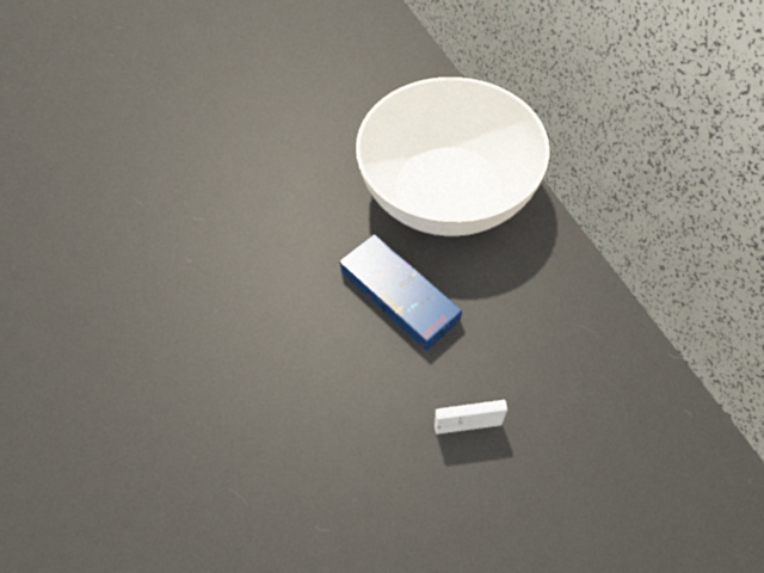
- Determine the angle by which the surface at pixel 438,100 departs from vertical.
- 20°.
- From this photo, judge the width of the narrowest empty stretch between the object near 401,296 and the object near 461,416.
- 6.2 centimetres.
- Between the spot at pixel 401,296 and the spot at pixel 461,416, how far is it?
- 11.7 centimetres.
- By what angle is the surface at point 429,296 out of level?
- 0°.
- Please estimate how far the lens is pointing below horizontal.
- 59°.
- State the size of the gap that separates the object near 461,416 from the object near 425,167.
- 14.5 centimetres.
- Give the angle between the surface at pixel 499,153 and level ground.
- 47°.
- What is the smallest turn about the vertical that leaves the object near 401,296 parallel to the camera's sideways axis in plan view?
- 47°.
